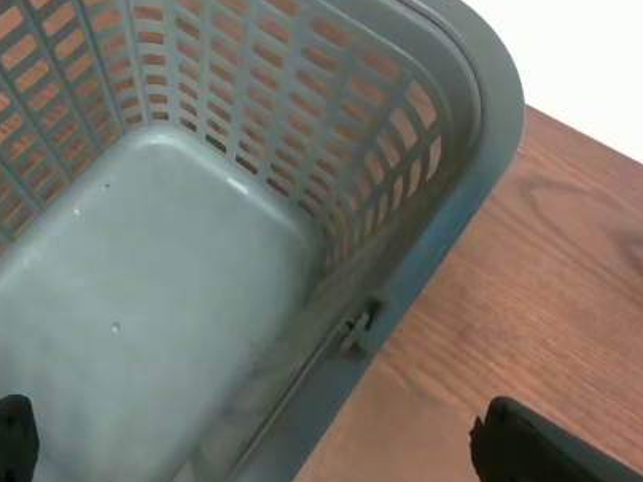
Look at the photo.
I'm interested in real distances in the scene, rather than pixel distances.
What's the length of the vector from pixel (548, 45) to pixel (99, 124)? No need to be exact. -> Best guess: 44 centimetres.
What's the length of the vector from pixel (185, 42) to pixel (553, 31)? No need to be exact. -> Best guess: 36 centimetres.
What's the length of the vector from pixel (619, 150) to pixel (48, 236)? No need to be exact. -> Best guess: 60 centimetres.
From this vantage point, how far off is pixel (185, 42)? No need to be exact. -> 36 centimetres or so.
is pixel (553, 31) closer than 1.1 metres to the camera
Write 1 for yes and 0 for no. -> 1
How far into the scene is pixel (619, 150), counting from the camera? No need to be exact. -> Around 62 centimetres.
